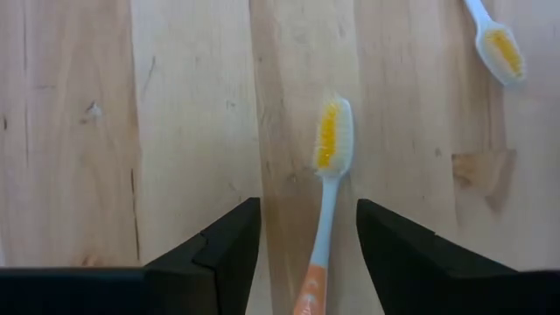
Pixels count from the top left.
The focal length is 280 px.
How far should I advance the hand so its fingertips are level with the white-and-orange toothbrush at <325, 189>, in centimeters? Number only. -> 1.0
